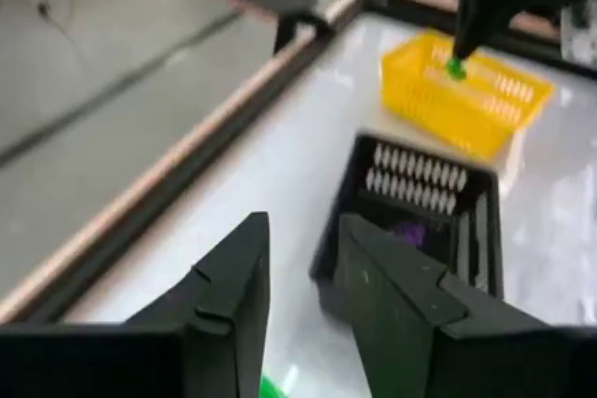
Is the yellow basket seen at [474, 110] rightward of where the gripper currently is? yes
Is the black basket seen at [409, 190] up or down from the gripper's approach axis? down
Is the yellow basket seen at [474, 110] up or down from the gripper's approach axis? down
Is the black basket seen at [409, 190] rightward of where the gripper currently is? yes
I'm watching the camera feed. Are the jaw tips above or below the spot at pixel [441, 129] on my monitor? below
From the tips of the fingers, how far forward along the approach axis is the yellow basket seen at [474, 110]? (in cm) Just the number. 30.2
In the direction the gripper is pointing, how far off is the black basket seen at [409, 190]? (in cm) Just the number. 24.3
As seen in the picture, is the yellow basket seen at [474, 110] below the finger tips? no
